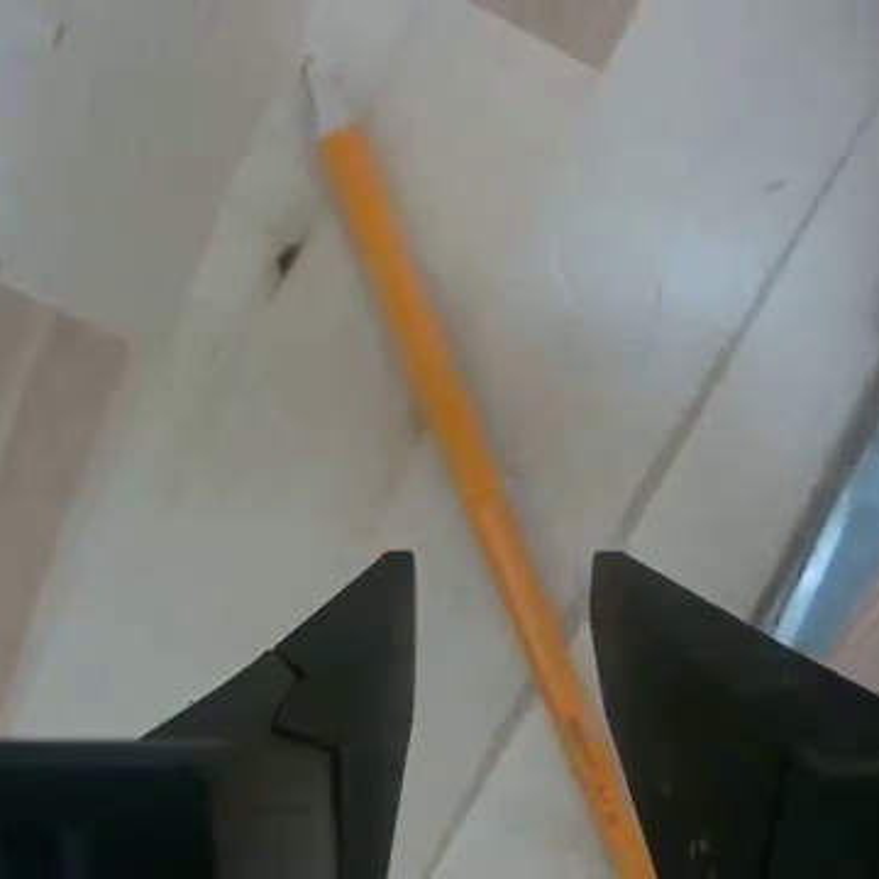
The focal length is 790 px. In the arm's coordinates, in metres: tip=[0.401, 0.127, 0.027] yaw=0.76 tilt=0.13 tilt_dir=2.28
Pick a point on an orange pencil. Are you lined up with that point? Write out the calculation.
Orange pencil: pixel (428, 389)
Where the gripper would land: (487, 509)
Error right in the picture ≈ -0.011 m
Error up in the picture ≈ 0.022 m
Picture right, in the arm's axes = (cos(yaw), sin(yaw)) = (cos(0.76), sin(0.76)) = (0.725, 0.689)
Picture up, in the arm's axes = (-sin(yaw), cos(yaw)) = (-0.689, 0.725)
Move = error right * picture right + error up * picture up = -0.011 * (0.725, 0.689) + 0.022 * (-0.689, 0.725) = (-0.023, 0.008) m
New position = tip + move = (0.401, 0.127) + (-0.023, 0.008) = (0.378, 0.135) m
Length of the move = sqrt((-0.023)^2 + 0.008^2) = 0.024 m
Lined up (within 0.02 m)? 0.024 >= 0.02, so no
